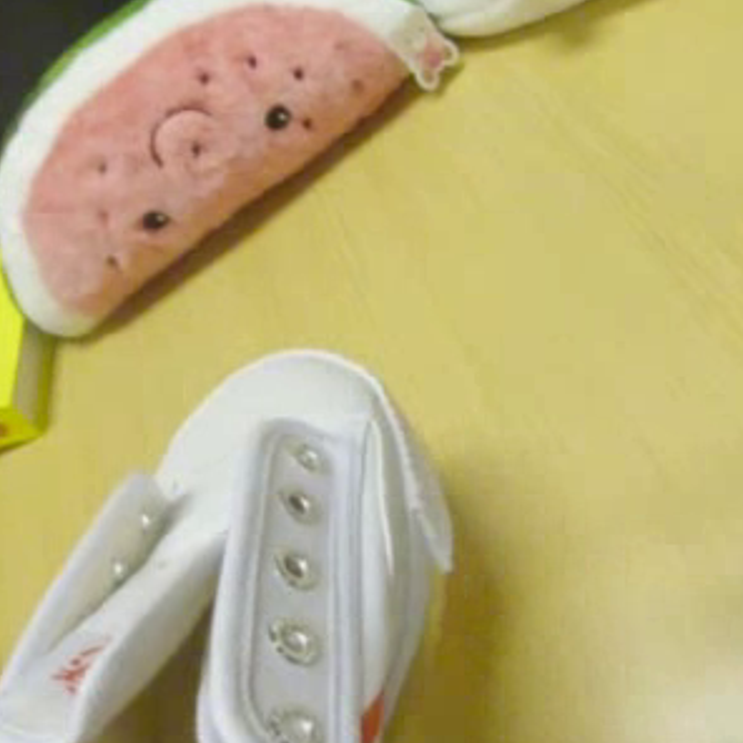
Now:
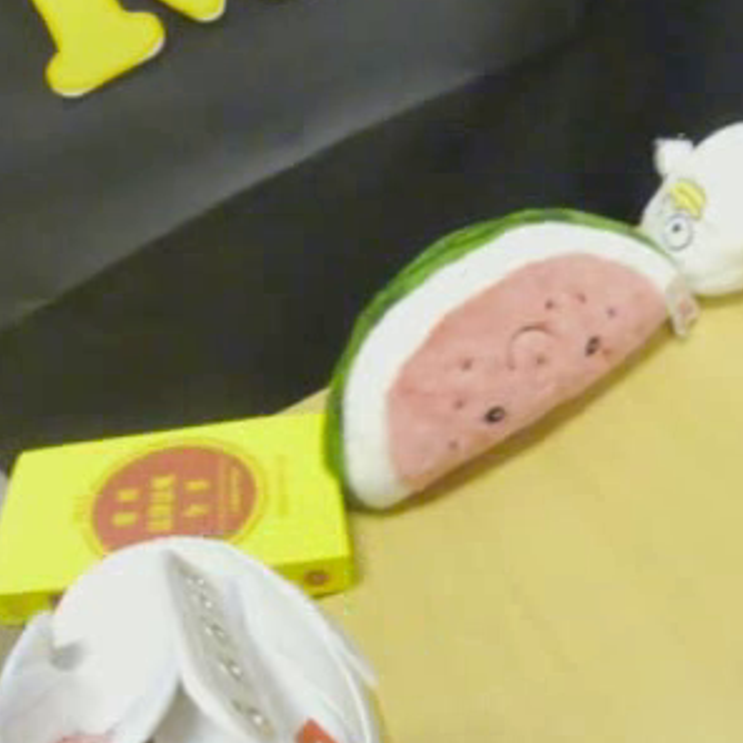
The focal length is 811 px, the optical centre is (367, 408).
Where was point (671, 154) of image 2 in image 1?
out of view
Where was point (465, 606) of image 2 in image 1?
[127, 458]
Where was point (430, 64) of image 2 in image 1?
out of view
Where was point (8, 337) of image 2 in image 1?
out of view
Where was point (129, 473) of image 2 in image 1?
out of view
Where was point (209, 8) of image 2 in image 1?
out of view
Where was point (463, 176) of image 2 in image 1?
out of view
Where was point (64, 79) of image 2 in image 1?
out of view
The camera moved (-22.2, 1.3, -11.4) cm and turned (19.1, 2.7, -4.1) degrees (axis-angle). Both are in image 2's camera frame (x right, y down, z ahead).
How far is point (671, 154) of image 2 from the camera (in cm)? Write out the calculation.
Match in image 1: out of view, so can't triangulate
Depth by eye ≈ 66.5 cm
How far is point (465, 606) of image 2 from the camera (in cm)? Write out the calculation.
Match in image 1: (127, 458)
Lens distortion: too large to triangulate
Depth by eye ≈ 50.6 cm
